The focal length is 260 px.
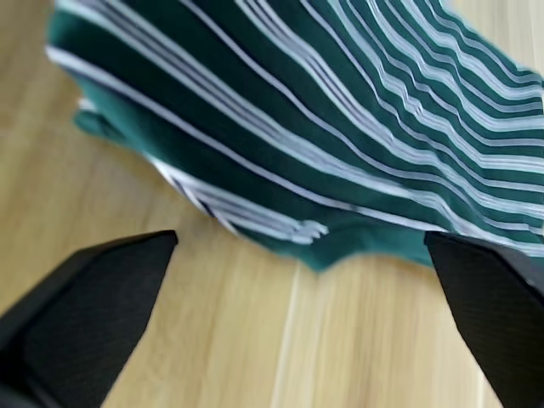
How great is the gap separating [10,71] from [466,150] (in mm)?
273

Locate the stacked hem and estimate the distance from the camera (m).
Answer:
[323,127], 0.144 m

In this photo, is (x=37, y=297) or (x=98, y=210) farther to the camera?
(x=98, y=210)

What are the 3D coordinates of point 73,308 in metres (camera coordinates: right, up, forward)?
(-0.044, -0.019, 0.055)

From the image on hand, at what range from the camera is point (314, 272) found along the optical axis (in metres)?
0.134

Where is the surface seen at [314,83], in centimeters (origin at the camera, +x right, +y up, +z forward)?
(2.0, 7.5, 14.2)

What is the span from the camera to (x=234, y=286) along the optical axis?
116 millimetres

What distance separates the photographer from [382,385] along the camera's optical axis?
0.468 ft

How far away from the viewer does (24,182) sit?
8.8 cm

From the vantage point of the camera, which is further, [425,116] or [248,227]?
[425,116]

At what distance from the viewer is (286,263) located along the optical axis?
0.420 feet

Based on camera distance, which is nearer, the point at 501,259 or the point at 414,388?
the point at 501,259

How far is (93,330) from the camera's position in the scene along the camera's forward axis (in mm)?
60

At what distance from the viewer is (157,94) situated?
106 millimetres

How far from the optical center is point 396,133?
17.2 cm

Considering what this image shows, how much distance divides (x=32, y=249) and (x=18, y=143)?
0.122 ft

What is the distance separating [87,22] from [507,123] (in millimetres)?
322

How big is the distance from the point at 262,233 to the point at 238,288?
0.090ft
